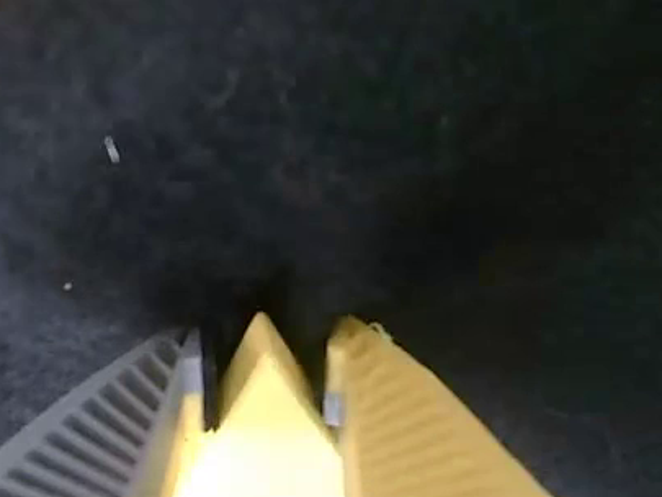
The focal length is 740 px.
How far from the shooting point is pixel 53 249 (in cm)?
11.6

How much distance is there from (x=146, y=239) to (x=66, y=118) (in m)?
0.024

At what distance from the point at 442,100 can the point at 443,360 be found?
0.054 meters

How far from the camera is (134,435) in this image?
0.319ft

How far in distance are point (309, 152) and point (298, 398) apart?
39 millimetres

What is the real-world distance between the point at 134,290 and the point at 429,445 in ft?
0.182

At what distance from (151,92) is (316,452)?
2.56 inches

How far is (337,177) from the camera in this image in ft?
0.376

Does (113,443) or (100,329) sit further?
(100,329)

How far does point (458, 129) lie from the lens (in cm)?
11.2

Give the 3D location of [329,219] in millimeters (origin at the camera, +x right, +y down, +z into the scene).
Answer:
(0, -5, 119)

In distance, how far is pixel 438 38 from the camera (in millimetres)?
102

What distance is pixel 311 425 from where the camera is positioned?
4.82 inches

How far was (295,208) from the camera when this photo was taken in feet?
0.385

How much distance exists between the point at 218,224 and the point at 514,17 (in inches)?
2.07

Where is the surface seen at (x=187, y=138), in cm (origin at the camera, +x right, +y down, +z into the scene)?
(-2.1, -1.6, 10.7)

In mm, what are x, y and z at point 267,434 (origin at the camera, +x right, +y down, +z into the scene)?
(-11, 30, 123)

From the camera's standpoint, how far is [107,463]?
0.302ft

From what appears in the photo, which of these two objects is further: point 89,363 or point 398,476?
point 89,363

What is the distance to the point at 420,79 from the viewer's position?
106mm
